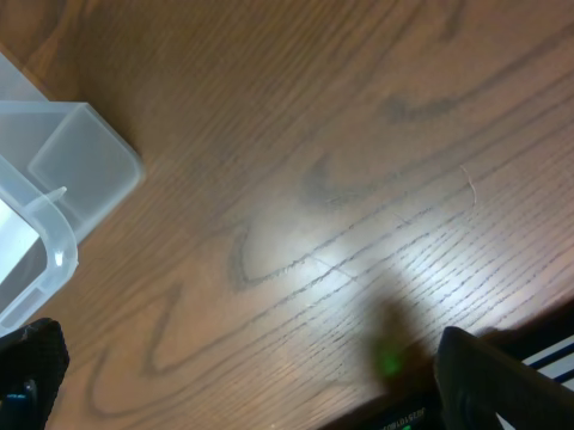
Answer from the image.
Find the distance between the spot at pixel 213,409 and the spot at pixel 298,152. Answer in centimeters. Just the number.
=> 26
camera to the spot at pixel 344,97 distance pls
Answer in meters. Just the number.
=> 0.26
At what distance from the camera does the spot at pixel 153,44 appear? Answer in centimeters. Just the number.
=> 25
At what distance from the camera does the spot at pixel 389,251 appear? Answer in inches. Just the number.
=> 12
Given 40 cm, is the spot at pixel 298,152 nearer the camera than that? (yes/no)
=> yes
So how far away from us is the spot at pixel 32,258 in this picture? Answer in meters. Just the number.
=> 0.31
